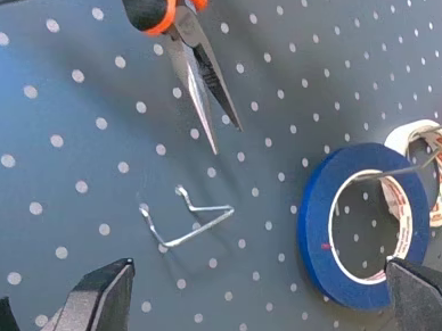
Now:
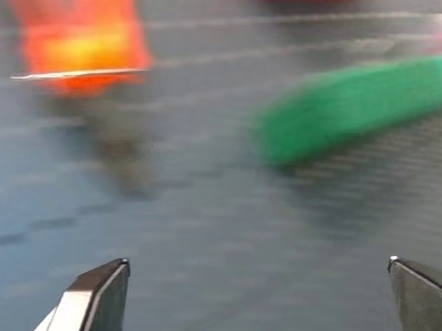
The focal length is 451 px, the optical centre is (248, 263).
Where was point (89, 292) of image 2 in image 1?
on the gripper
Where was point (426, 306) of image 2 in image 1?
on the gripper
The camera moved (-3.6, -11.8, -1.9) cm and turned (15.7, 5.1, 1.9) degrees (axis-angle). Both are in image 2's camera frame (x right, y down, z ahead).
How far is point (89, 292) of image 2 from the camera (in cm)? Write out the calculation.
Match in image 1: it moves with the camera, so can't triangulate
Estimated depth ~ 10.3 cm
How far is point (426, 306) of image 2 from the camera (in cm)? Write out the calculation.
Match in image 1: it moves with the camera, so can't triangulate
Estimated depth ~ 11.0 cm
